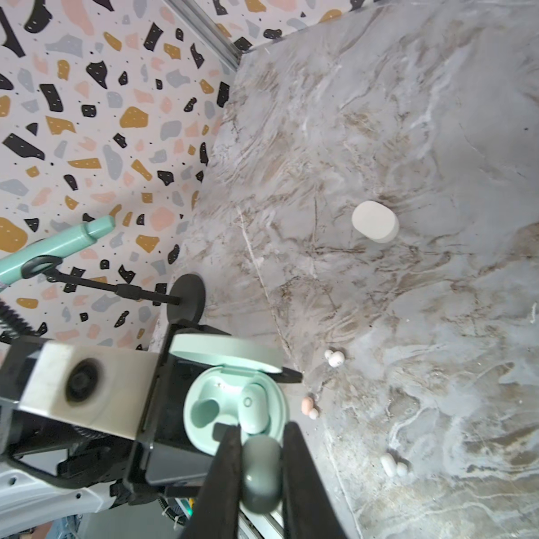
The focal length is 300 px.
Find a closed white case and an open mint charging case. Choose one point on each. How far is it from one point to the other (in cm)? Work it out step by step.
Closed white case: at (374, 221), depth ≈ 38.0 cm
Open mint charging case: at (235, 406), depth ≈ 15.8 cm
Offset across the image ≈ 19.8 cm
Depth offset = 38.0 - 15.8 = 22.2 cm
Total distance = sqrt(offset across the image^2 + depth offset^2) = sqrt(19.8^2 + 22.2^2) = 29.7 cm
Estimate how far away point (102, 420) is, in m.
0.154
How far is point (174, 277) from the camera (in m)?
0.692
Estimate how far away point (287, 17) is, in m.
0.605
